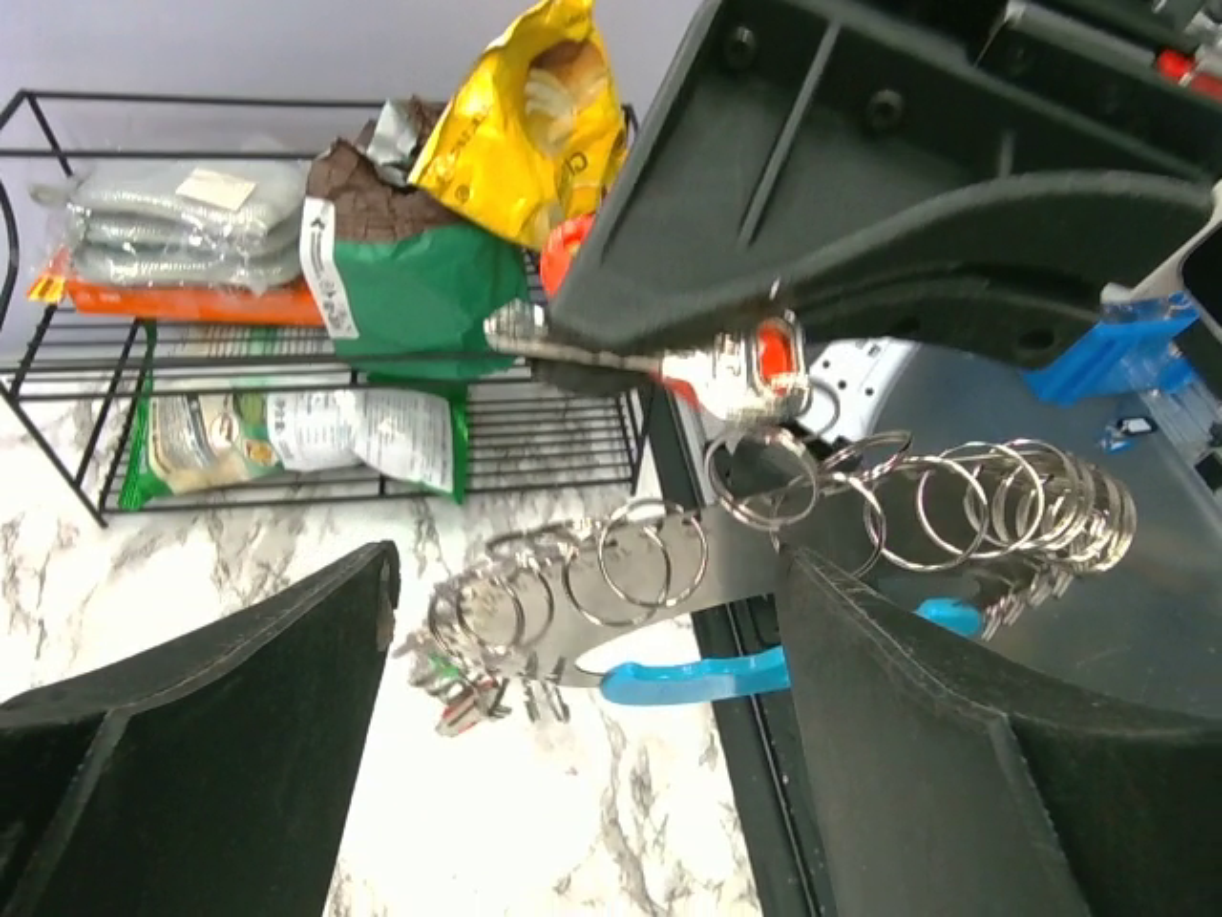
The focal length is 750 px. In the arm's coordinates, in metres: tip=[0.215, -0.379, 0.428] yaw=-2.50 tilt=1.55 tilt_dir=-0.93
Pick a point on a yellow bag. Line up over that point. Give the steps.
Yellow bag: pixel (524, 153)
Going straight down, the gripper lands at: (558, 904)
Gap right in the image ≈ -0.042 m
Gap up in the image ≈ 0.342 m
Image right, in the arm's axes = (cos(yaw), sin(yaw)) = (cos(-2.50), sin(-2.50)) = (-0.801, -0.598)
Image up, in the arm's axes = (-sin(yaw), cos(yaw)) = (0.598, -0.801)
Move = gap right * image right + gap up * image up = -0.042 * (-0.801, -0.598) + 0.342 * (0.598, -0.801) = (0.238, -0.249) m
New position = tip + move = (0.215, -0.379) + (0.238, -0.249) = (0.453, -0.628) m
Distance to move = sqrt(0.238^2 + (-0.249)^2) = 0.344 m
Lined up already (within 0.02 m)? 0.344 >= 0.02, so no
